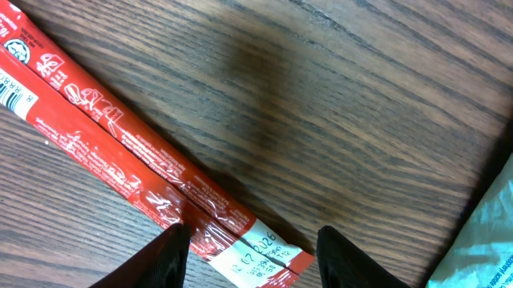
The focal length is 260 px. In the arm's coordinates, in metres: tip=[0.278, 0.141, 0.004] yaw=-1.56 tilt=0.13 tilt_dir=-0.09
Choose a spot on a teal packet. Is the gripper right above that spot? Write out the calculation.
Teal packet: at (476, 264)
Going straight down, the gripper lands at: (253, 225)
Error right in the picture ≈ 0.080 m
Error up in the picture ≈ -0.007 m
Picture right, in the arm's axes = (cos(yaw), sin(yaw)) = (cos(-1.56), sin(-1.56)) = (0.011, -1.000)
Picture up, in the arm's axes = (-sin(yaw), cos(yaw)) = (1.000, 0.011)
Move = error right · picture right + error up · picture up = 0.080 · (0.011, -1.000) + (-0.007) · (1.000, 0.011) = (-0.006, -0.080) m
New position = tip + move = (0.278, 0.141) + (-0.006, -0.080) = (0.272, 0.061) m
Length of the move = √((-0.006)² + (-0.080)²) = 0.080 m
Lined up (within 0.02 m)? 0.080 ≥ 0.02, so no
